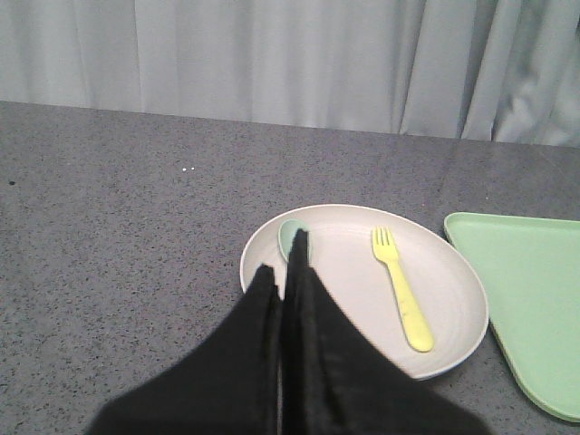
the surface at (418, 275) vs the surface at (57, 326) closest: the surface at (57, 326)
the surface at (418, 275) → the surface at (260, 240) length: 16.2 centimetres
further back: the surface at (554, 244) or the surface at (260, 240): the surface at (554, 244)
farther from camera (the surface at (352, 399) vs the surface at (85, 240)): the surface at (85, 240)
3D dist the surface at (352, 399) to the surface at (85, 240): 45.6 centimetres
